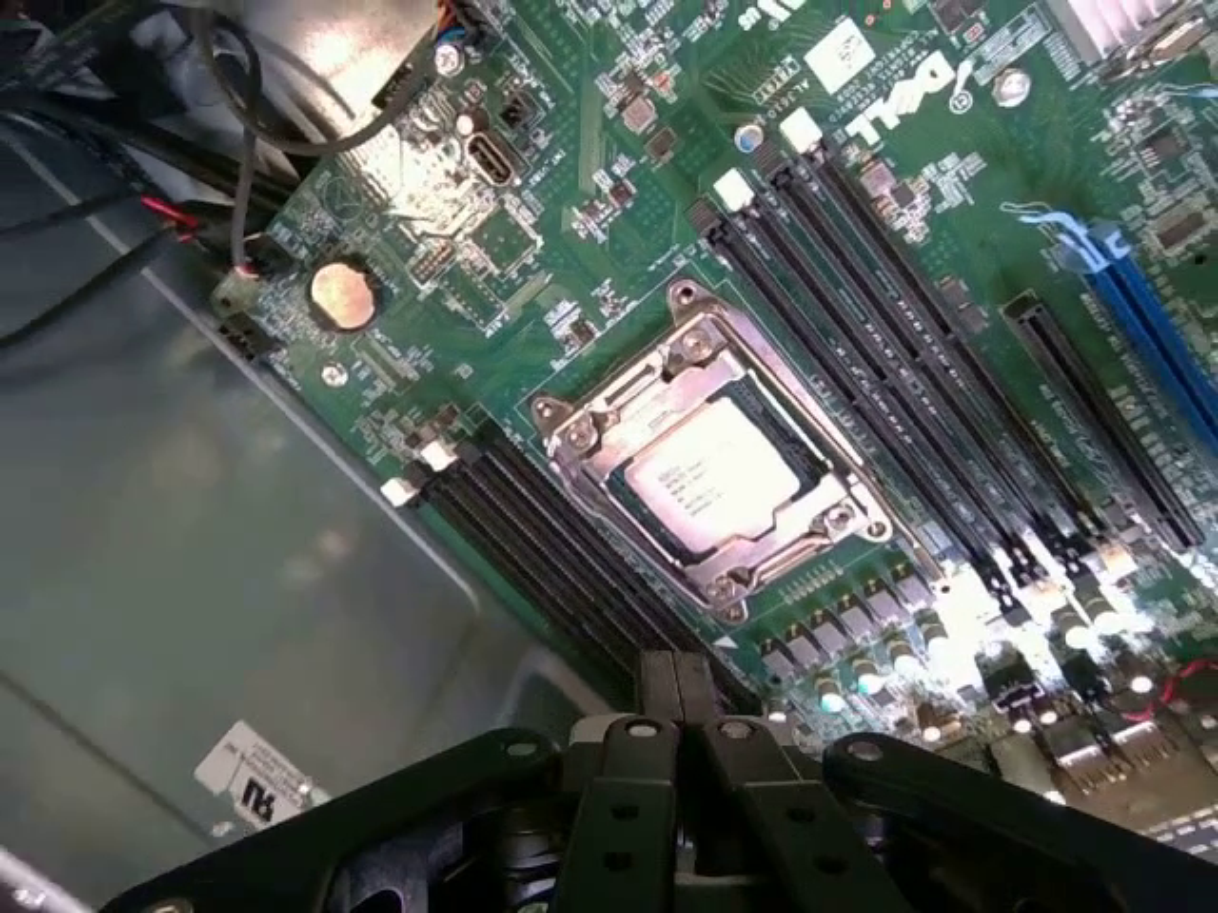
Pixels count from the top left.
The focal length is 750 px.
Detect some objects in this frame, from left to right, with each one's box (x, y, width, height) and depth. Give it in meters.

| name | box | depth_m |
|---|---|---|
| black cable | [0, 228, 177, 126] | 0.193 |
| black cable | [0, 91, 295, 124] | 0.218 |
| black cable | [0, 110, 162, 86] | 0.235 |
| black cable | [190, 10, 223, 148] | 0.201 |
| green motherboard | [215, 0, 1003, 749] | 0.208 |
| black cable | [230, 42, 33, 230] | 0.218 |
| silver CPU processor | [531, 280, 363, 342] | 0.224 |

